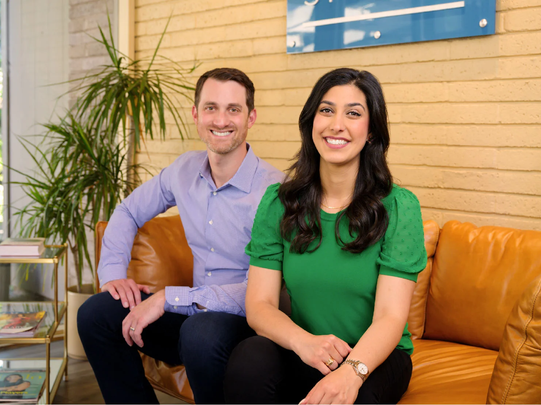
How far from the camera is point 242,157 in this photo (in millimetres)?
2103

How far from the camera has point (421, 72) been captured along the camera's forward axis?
245 cm

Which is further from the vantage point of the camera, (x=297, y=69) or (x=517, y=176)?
(x=297, y=69)

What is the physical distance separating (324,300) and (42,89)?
2.66m

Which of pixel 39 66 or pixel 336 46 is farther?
pixel 39 66

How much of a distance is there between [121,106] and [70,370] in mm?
1435

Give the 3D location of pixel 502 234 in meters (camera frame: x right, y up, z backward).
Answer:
(0.86, -0.12, -2.02)

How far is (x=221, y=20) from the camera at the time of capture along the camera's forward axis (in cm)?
325

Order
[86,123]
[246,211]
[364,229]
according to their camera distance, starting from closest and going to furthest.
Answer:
[364,229] < [246,211] < [86,123]

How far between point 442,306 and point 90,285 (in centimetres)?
197

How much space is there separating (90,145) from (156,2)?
1242 mm

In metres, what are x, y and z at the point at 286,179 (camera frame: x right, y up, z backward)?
(0.05, 0.07, -1.76)

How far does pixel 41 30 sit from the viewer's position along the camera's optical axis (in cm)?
339

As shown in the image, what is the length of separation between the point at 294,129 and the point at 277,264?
1.42 m

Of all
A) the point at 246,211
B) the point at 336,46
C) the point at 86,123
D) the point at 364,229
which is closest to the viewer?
the point at 364,229

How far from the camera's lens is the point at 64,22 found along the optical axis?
3479mm

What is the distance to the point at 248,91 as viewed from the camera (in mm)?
2121

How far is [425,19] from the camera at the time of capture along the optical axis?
2.37 meters

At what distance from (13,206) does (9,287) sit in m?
0.53

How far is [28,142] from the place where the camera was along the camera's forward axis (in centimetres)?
334

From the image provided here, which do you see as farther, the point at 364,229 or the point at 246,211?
the point at 246,211

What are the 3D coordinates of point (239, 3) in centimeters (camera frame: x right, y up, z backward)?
(-18, 116, -316)

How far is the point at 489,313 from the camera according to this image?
192cm
